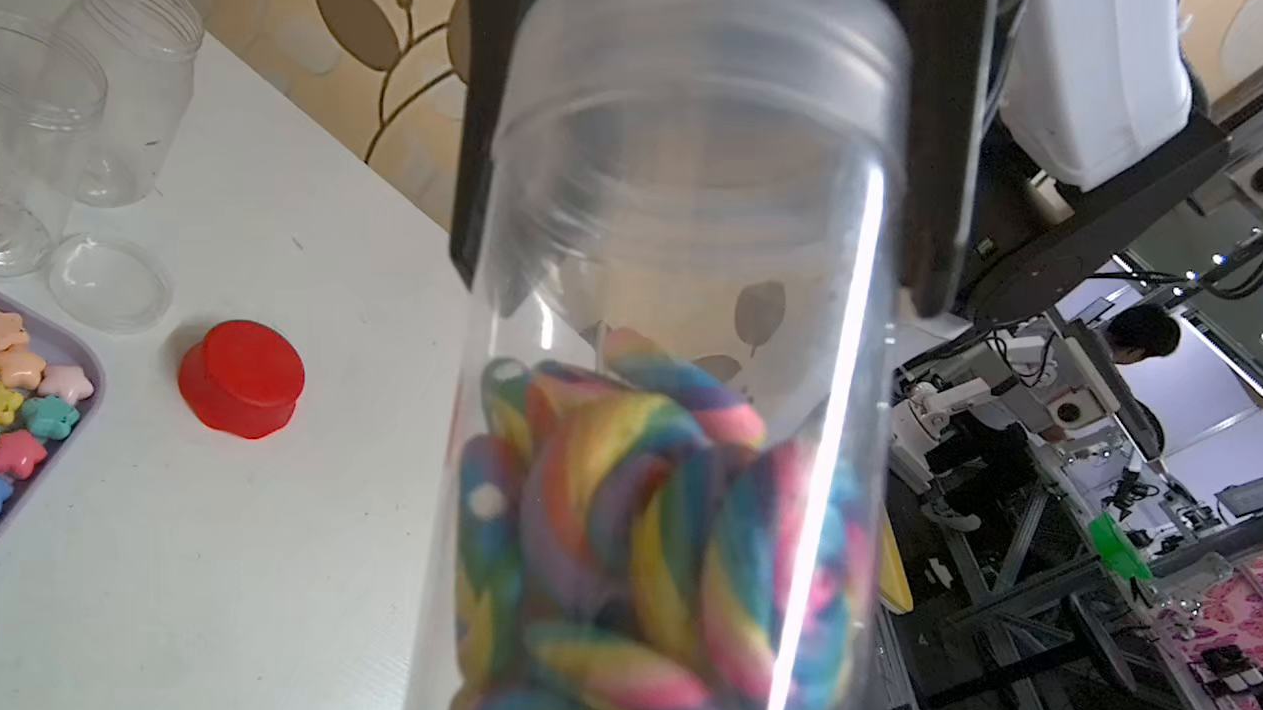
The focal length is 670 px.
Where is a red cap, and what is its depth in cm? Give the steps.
Location: (240, 379)
Opposite edges: (202, 422), (285, 339)
Apparent span = sqrt((285 - 202)**2 + (422 - 339)**2) = 117 px
Real span ~ 7.0 cm
Distance from the camera = focal length * real span / apparent span = 670 * 7.0 / 117 = 40.1 cm
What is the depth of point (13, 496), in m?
0.320
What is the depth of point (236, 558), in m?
0.380
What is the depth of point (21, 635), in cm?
29.7
